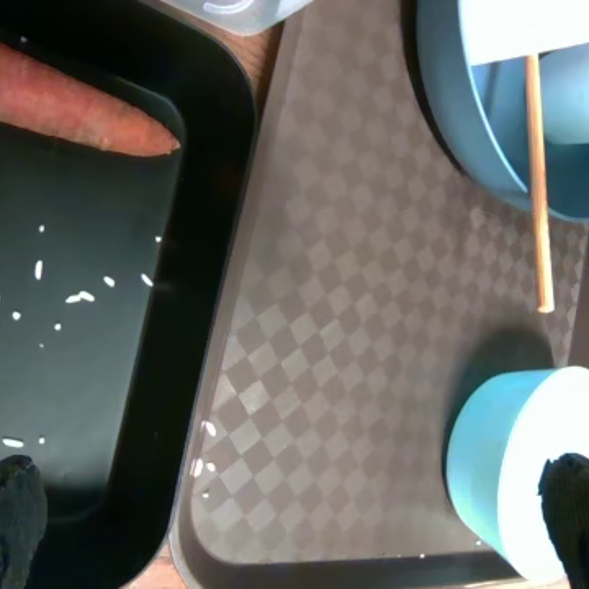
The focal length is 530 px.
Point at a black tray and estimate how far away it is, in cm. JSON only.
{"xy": [110, 414], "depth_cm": 19.8}
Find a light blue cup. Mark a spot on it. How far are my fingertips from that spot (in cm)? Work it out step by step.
Where the fingertips would meet: at (285, 484), depth ≈ 9.5 cm
Light blue cup: at (539, 416), depth ≈ 27.6 cm
Forward = object depth − fingertip depth = 27.6 − 9.5 = 18.1 cm
Right of the fingertips ≈ 13.1 cm
Down from the fingertips ≈ 2.9 cm
Total distance = √(forward² + right² + down²) = √(18.1² + 13.1² + 2.9²) = 22.5 cm
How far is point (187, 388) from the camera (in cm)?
18.3
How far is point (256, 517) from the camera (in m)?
0.237
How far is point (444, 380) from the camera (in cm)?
30.3
